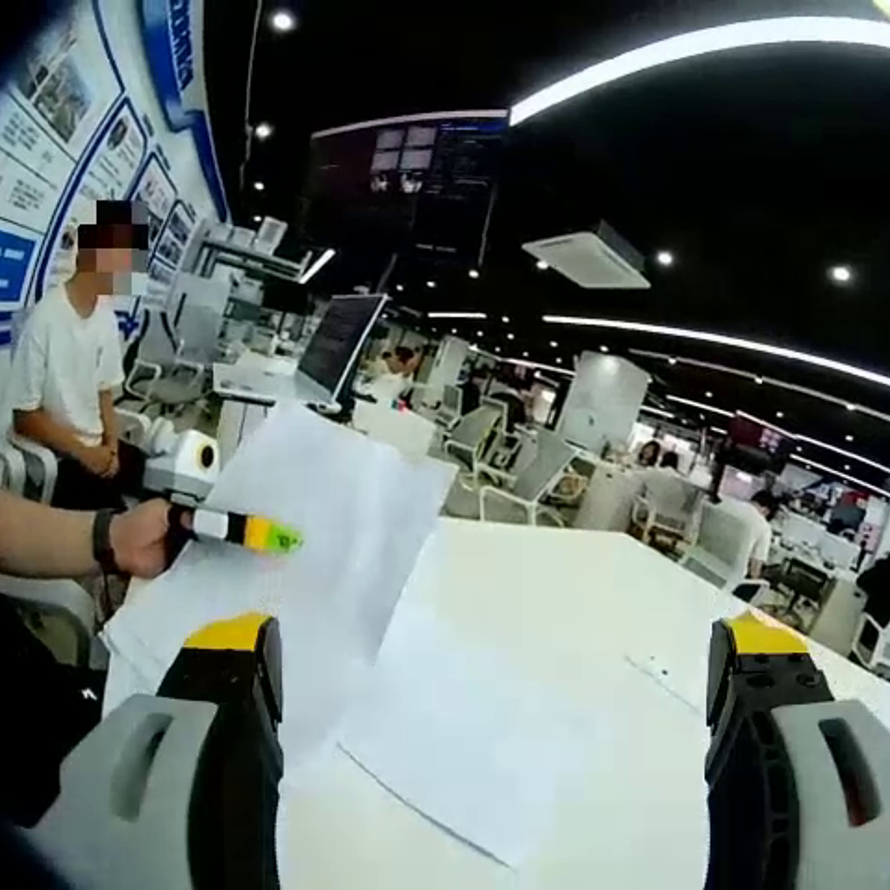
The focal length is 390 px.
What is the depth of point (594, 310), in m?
4.816
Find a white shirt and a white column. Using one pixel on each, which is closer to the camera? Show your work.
White shirt: at (757, 523), depth ~ 189.1 cm
White column: at (609, 390), depth ~ 516.7 cm
Depths: 189.1 < 516.7
Closer: white shirt
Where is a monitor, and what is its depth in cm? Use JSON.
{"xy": [336, 343], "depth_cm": 80.3}
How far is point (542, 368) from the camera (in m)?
5.667
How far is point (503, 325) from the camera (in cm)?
543.1
